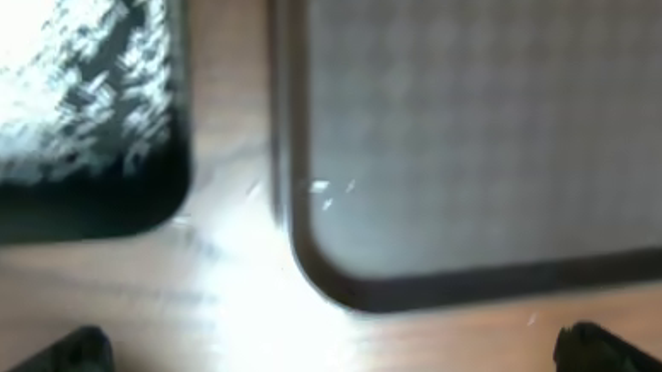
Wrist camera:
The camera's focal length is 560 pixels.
Distance of point (x=475, y=258) from the lens? (Unit: cm) A rough figure will do.
27cm
Distance of the brown tray at pixel (x=551, y=53) from the lens? (Unit: cm) A rough figure will do.
24cm
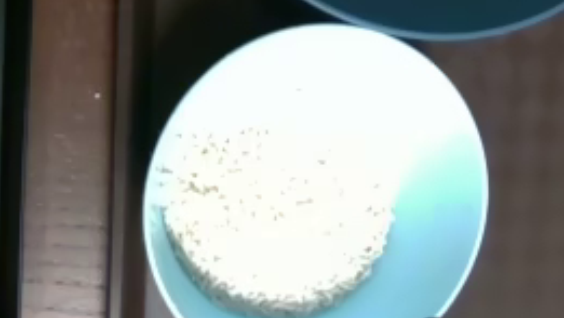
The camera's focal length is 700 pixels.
Distance of the white bowl at pixel (x=433, y=169) from the lens? (Unit: cm) A rough figure will do.
27cm
Distance of point (x=325, y=230) from the lens? (Unit: cm) A rough figure will do.
27cm
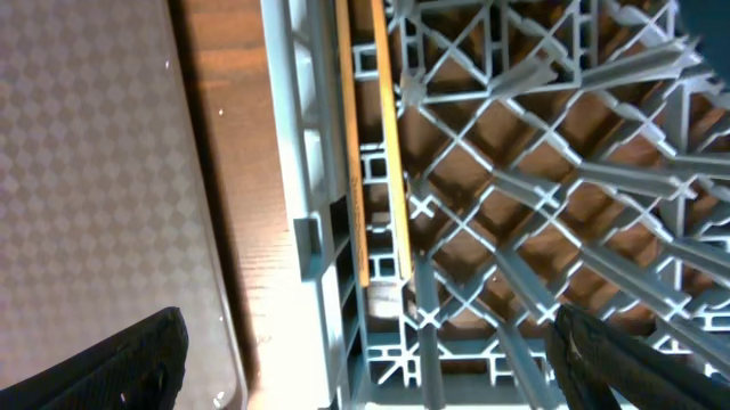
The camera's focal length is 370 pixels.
Distance of point (x=180, y=232) from the lens? (Unit: cm) A rough figure will do.
28cm
Distance of point (x=575, y=193) from the lens? (Unit: cm) A rough figure will do.
24cm
